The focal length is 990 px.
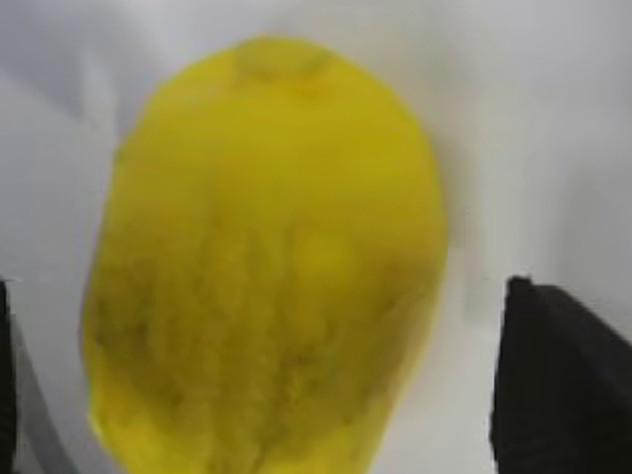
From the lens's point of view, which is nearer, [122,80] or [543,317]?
[543,317]

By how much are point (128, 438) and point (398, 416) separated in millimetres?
47

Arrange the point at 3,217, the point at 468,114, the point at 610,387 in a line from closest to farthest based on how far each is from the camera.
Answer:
the point at 610,387 < the point at 468,114 < the point at 3,217

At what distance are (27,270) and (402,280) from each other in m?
0.101

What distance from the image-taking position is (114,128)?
17.2cm

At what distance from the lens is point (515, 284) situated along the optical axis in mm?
120

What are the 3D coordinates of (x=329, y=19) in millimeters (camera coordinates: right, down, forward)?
(2, -31, 142)

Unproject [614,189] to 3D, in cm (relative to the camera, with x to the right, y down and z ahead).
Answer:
(3.8, -0.6, 12.8)

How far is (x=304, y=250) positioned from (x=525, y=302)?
0.082 feet

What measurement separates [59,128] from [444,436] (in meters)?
0.086

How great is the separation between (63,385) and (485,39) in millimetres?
114

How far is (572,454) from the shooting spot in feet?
0.330

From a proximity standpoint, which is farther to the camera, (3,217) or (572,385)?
(3,217)

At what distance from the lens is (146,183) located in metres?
0.117

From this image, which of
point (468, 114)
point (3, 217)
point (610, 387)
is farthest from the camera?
point (3, 217)

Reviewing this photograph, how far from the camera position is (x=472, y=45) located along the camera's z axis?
13.2 centimetres

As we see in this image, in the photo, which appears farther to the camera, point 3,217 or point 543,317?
point 3,217

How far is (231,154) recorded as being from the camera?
113 millimetres

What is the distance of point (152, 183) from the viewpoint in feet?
0.381

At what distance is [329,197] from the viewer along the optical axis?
0.371 ft

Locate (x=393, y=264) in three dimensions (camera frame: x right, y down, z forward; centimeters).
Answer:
(0.9, 0.3, 11.9)

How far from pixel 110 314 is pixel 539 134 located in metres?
0.060

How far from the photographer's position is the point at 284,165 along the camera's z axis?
0.112m
